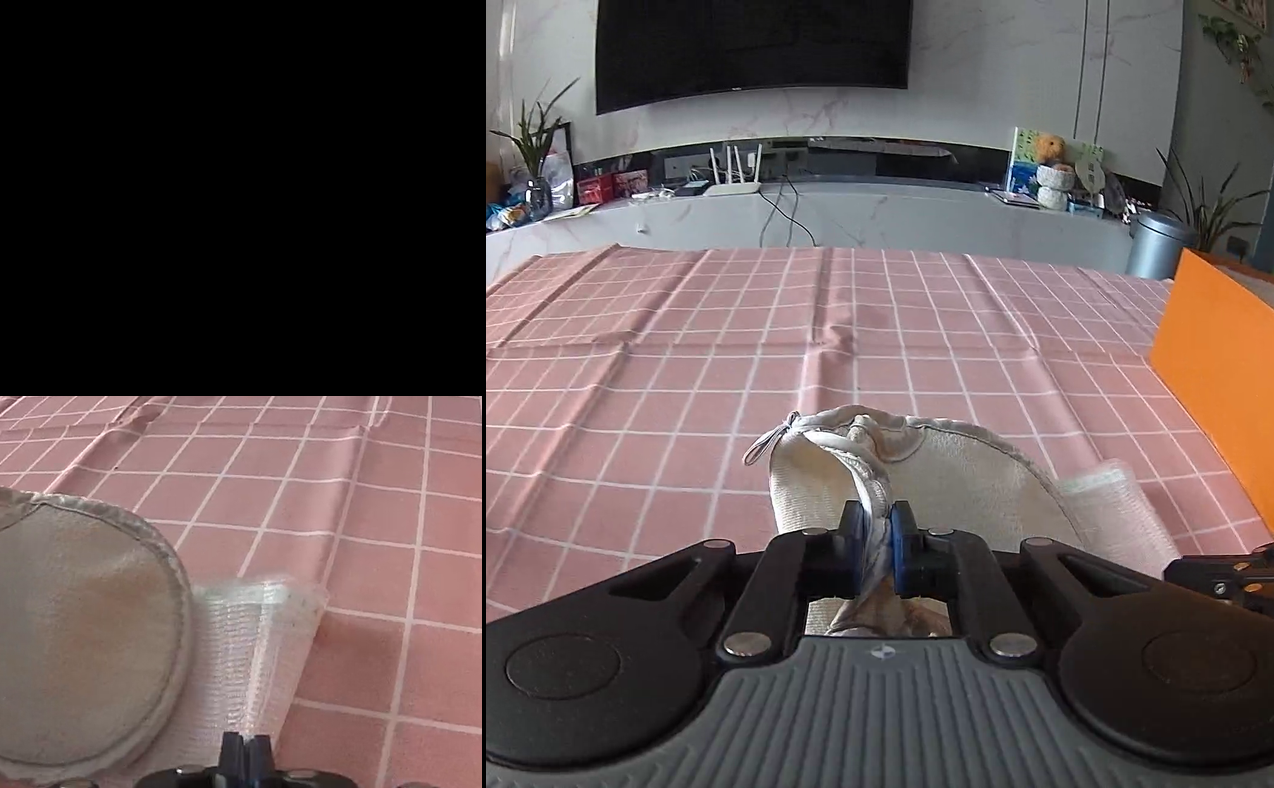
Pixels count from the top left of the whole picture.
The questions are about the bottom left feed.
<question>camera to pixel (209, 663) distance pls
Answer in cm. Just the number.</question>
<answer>17</answer>
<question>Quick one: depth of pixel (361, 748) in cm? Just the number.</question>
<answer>17</answer>
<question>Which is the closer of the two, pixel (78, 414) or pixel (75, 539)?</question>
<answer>pixel (75, 539)</answer>
